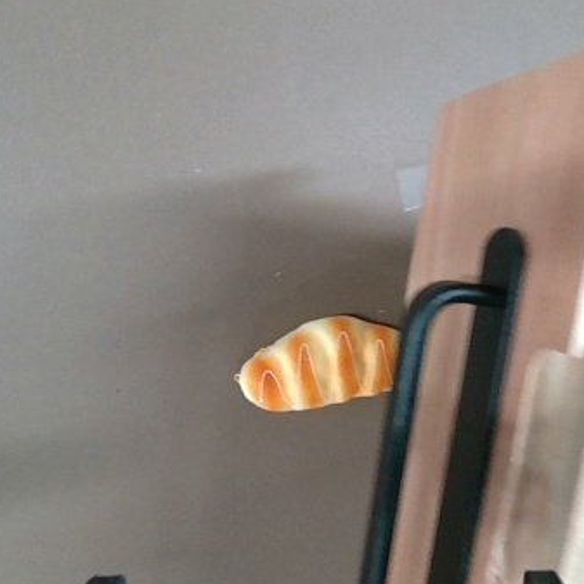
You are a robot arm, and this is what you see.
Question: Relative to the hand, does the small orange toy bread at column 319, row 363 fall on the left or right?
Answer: left

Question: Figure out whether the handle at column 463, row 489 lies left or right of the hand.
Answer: right

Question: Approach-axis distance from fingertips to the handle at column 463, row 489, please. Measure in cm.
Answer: 7.0

